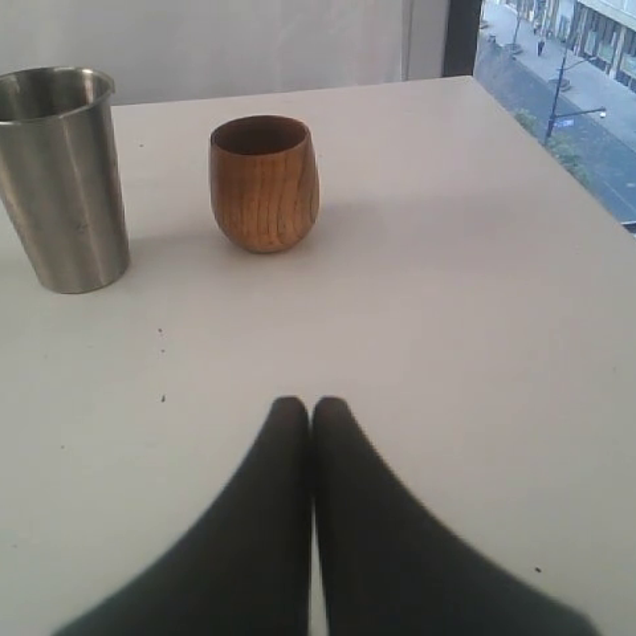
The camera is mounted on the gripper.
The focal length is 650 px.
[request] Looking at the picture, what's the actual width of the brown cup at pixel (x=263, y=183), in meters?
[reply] 0.077 meters
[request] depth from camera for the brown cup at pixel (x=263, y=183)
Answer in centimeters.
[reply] 43.2 centimeters
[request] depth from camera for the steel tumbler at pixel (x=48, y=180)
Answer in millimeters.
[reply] 382 millimeters
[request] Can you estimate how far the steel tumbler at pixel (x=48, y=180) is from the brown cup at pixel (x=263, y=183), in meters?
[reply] 0.133 meters
